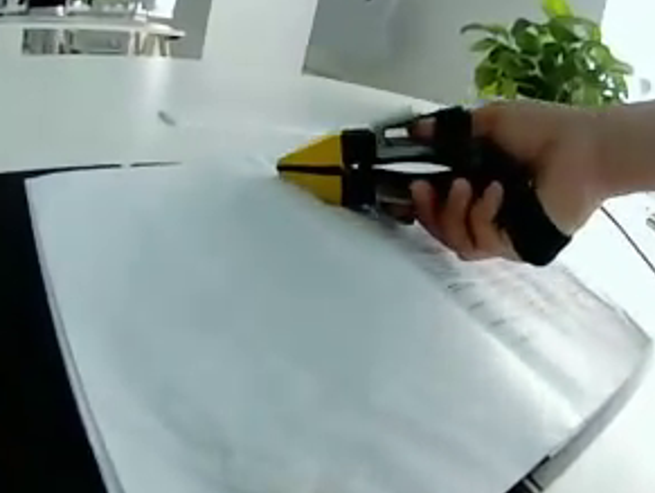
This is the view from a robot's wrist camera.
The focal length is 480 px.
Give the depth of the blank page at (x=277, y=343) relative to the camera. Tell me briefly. Around 18.4 centimeters.
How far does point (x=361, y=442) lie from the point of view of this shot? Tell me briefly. Around 15.0 centimeters.
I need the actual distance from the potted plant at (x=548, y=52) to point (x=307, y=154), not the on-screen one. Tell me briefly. It comes to 73.4 centimeters.
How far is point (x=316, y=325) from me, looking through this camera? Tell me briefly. I'd say 20.0 centimeters.
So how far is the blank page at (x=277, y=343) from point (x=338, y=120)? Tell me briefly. Best guess: 54.7 centimeters.
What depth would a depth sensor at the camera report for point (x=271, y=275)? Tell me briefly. That's 22.7 centimeters.
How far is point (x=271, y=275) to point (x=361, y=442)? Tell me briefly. My estimate is 10.1 centimeters.
